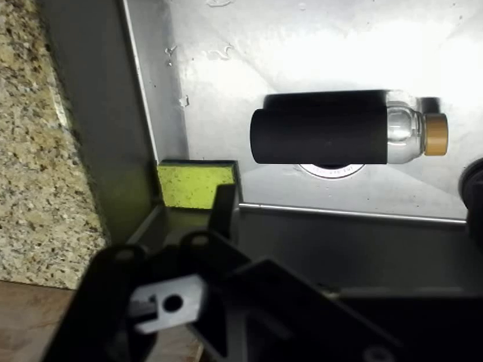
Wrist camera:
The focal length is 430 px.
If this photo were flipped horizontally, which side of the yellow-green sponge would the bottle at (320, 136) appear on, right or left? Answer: left
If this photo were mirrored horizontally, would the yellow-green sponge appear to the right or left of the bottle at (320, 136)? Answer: right
